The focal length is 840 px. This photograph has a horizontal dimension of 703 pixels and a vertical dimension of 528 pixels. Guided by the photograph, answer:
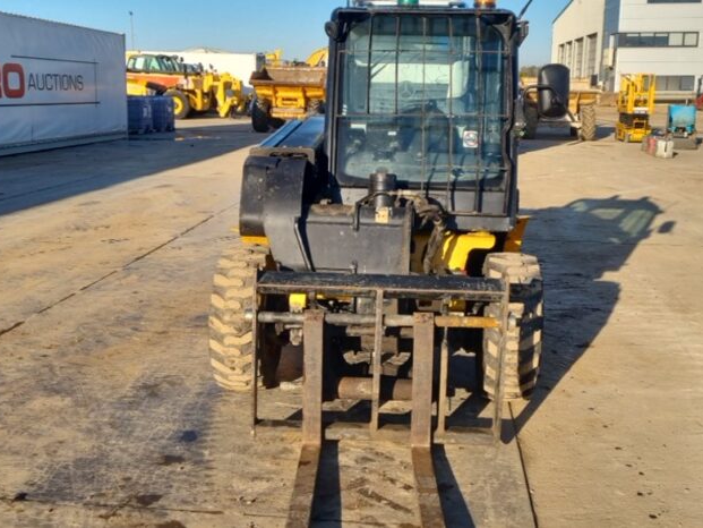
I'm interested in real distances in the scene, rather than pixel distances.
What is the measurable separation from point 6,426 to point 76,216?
7.93 meters

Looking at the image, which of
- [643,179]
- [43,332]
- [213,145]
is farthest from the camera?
[213,145]

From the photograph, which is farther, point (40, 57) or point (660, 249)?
point (40, 57)

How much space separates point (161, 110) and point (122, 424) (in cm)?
2783

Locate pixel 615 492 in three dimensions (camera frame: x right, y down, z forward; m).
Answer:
(1.34, 1.16, 4.26)

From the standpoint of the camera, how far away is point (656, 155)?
23.4m

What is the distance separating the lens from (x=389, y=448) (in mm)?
4665

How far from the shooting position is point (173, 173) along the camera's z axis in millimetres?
18445

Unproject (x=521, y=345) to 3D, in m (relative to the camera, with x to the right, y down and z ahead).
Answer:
(1.00, 0.48, 4.94)

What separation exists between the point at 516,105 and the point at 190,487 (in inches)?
124

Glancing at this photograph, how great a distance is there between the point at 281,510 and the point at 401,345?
135cm

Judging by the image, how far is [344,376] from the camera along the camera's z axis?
4.87 metres

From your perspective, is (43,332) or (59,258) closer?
(43,332)

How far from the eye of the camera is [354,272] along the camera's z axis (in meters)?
4.87

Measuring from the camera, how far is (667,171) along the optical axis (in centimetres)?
1981

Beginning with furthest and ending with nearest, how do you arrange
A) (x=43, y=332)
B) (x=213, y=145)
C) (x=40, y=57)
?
(x=213, y=145), (x=40, y=57), (x=43, y=332)

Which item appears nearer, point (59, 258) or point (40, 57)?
point (59, 258)

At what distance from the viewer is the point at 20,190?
596 inches

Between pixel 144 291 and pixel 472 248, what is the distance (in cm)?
384

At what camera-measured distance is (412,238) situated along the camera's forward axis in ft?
16.4

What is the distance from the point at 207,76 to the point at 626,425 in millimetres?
37102

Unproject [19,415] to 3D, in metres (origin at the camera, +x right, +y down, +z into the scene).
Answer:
(-2.00, 0.91, 5.03)

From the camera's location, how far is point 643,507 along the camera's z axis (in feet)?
13.5
